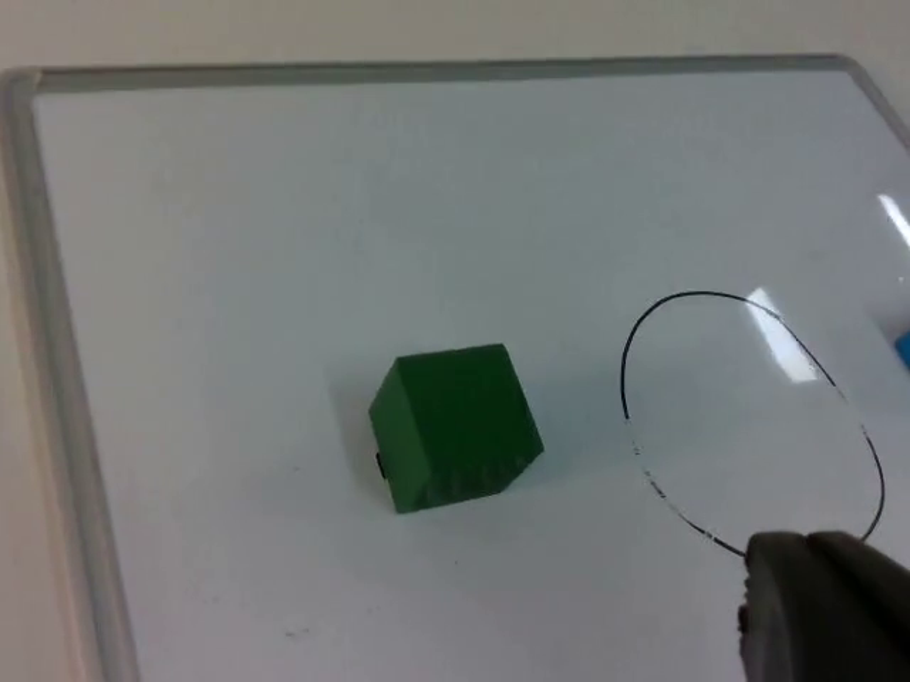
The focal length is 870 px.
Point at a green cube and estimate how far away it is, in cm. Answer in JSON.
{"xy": [450, 412], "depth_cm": 33.5}
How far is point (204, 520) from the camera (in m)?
0.339
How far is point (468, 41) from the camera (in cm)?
54.8
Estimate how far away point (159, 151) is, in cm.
42.7
